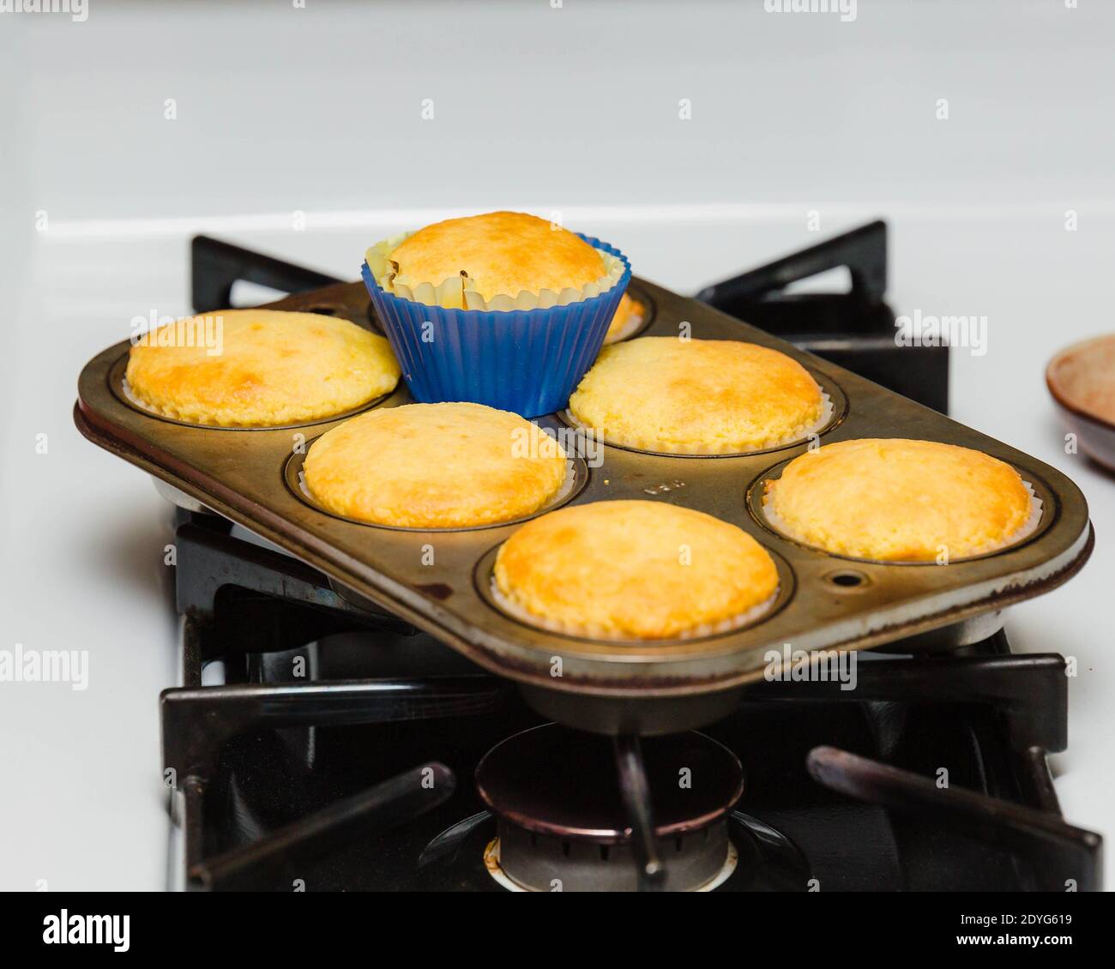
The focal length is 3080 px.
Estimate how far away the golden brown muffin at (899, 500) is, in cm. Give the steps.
Edges: (762, 496), (1036, 505)
Actual size ≈ 6.2 cm
Size in the image = √((1036 - 762)² + (505 - 496)²) = 274 px
Depth = focal length × actual size / size in the image = 3080 × 6.2 / 274 = 69.7 cm
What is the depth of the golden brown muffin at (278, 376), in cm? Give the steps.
Edges: (125, 368), (400, 369)
Actual size ≈ 6.9 cm
Size in the image = √((400 - 125)² + (369 - 368)²) = 275 px
Depth = focal length × actual size / size in the image = 3080 × 6.9 / 275 = 77.3 cm
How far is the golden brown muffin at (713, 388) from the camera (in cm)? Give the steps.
Edges: (571, 395), (828, 411)
Actual size ≈ 6.3 cm
Size in the image = √((828 - 571)² + (411 - 395)²) = 257 px
Depth = focal length × actual size / size in the image = 3080 × 6.3 / 257 = 75.5 cm
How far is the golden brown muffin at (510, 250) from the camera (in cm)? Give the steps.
Edges: (392, 278), (600, 257)
Actual size ≈ 5.2 cm
Size in the image = √((600 - 392)² + (278 - 257)²) = 209 px
Depth = focal length × actual size / size in the image = 3080 × 5.2 / 209 = 76.6 cm
